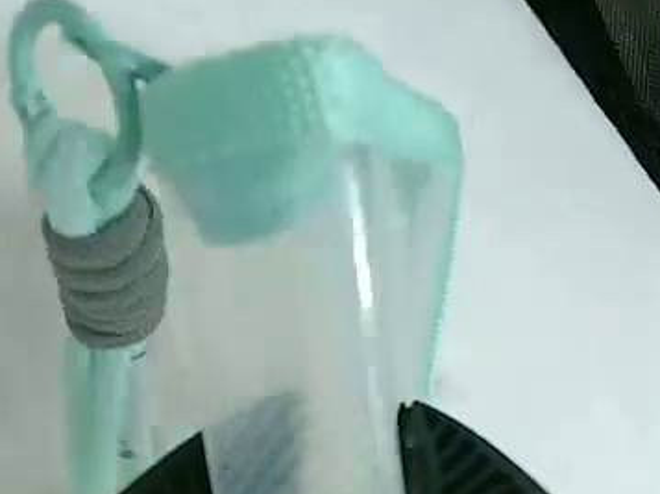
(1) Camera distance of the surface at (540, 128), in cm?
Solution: 37.8 centimeters.
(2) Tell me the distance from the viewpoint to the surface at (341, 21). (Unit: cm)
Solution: 32.5 centimeters.
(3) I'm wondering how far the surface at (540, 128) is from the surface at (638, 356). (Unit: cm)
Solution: 11.1 centimeters.
